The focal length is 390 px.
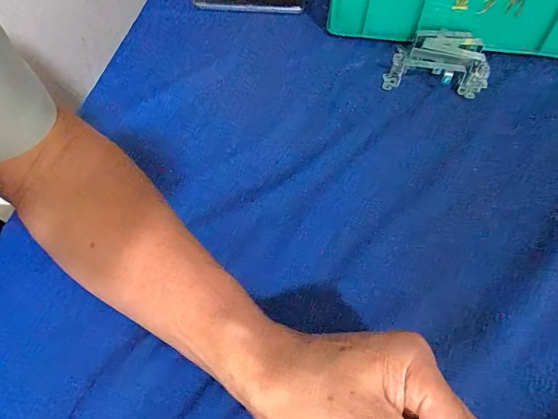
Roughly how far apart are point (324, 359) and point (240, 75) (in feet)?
1.908

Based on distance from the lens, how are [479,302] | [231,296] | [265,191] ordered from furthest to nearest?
[265,191]
[479,302]
[231,296]

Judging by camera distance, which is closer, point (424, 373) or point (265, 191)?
point (424, 373)

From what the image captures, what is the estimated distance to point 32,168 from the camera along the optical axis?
0.898 ft

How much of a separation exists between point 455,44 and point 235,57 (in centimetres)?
34.2

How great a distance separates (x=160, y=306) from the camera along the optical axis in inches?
9.53

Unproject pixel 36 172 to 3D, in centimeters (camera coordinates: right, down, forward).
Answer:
(-16.9, -2.6, 27.3)

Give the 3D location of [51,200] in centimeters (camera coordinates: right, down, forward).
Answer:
(-15.6, -0.6, 26.8)

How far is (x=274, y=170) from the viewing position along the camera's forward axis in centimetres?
74.1

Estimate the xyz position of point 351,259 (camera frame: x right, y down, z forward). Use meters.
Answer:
(0.125, 0.087, 0.675)

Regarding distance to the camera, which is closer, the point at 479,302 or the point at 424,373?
the point at 424,373

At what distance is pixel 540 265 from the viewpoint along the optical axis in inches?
21.12

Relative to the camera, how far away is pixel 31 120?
0.821 feet

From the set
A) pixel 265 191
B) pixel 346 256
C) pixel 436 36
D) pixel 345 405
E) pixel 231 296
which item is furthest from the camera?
pixel 265 191

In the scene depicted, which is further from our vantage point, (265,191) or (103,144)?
(265,191)

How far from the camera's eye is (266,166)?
754mm

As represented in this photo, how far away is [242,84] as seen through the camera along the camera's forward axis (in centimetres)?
69.2

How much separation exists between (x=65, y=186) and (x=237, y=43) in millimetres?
450

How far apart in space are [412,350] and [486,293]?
1.492 ft

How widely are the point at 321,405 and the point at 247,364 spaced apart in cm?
4.4

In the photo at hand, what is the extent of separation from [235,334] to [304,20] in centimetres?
50.7

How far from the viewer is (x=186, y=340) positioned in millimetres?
235

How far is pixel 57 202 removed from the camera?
0.268 meters
